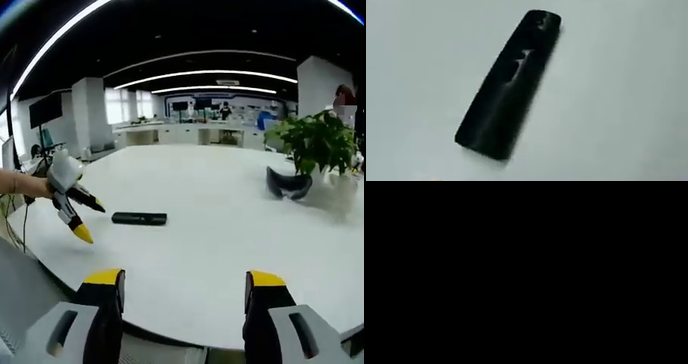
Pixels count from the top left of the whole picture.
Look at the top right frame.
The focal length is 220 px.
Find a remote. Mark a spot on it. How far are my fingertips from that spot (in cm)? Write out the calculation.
Where the fingertips would meet: pixel (551, 159), depth: about 12.4 cm
Remote: pixel (508, 83), depth: about 17.7 cm
Ahead = object depth - fingertip depth = 17.7 - 12.4 = 5.3 cm
Right of the fingertips: about -3.6 cm
Down from the fingertips: about -4.3 cm
Total distance = sqrt(ahead^2 + right^2 + down^2) = sqrt(5.3^2 + (-3.6)^2 + (-4.3)^2) = 7.7 cm
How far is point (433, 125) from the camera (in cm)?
16.3
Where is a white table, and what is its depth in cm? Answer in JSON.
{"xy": [649, 50], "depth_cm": 23.3}
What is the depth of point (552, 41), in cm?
21.9
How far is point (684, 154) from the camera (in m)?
0.163
